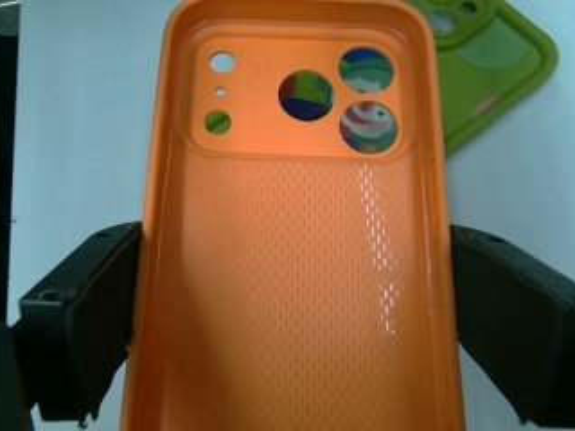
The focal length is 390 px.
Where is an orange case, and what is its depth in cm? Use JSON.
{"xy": [297, 334], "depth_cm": 8.6}
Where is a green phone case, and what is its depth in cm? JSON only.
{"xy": [498, 52], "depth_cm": 16.3}
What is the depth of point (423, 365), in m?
0.08
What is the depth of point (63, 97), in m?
0.19
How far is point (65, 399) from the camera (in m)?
0.06
